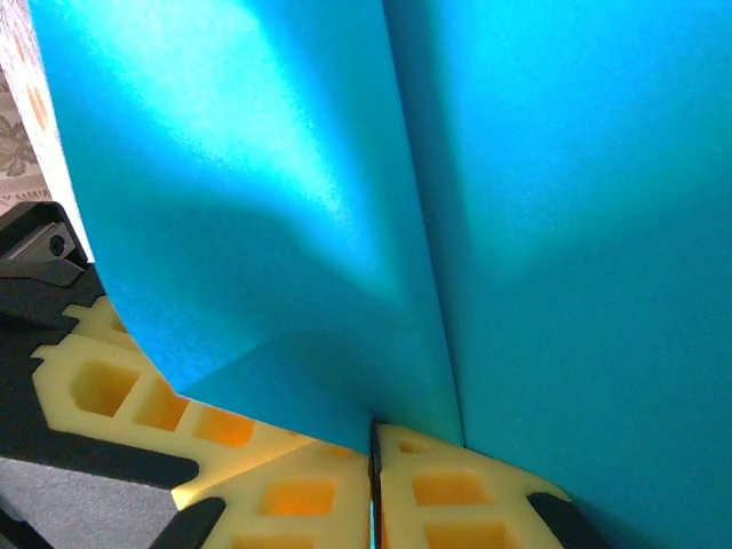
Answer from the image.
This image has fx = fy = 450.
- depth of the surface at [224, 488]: 6.5 cm
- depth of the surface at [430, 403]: 7.5 cm
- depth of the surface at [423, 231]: 6.5 cm
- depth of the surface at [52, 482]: 7.0 cm
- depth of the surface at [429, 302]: 6.7 cm
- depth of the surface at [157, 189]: 5.7 cm
